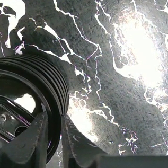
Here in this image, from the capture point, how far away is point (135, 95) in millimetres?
232

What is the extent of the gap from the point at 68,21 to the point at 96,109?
0.329 feet

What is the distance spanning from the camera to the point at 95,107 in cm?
23.5

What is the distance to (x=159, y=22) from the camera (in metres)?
0.213

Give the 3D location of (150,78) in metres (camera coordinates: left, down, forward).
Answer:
(-0.069, -0.006, 0.228)

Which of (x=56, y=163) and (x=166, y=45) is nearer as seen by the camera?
(x=166, y=45)

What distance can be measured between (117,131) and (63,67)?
98 millimetres

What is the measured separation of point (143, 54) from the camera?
0.221 m

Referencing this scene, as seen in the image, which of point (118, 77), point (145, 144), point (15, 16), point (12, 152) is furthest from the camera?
point (145, 144)

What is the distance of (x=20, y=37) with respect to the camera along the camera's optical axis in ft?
0.693

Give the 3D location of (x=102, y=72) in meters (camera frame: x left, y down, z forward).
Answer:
(-0.019, -0.012, 0.224)

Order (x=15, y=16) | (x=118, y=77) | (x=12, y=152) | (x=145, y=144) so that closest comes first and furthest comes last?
(x=12, y=152), (x=15, y=16), (x=118, y=77), (x=145, y=144)

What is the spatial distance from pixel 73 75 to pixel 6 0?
0.103 m

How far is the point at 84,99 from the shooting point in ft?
0.760

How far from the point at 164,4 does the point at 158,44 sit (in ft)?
0.120

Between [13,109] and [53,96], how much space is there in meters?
0.034

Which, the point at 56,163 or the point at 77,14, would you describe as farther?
the point at 56,163

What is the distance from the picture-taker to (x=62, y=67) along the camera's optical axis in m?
0.221

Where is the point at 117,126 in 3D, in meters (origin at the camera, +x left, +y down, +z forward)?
(-0.038, 0.049, 0.242)

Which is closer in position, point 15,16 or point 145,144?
point 15,16

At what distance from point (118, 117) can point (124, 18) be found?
0.105 metres

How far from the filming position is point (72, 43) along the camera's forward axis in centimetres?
21.5

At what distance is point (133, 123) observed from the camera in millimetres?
241
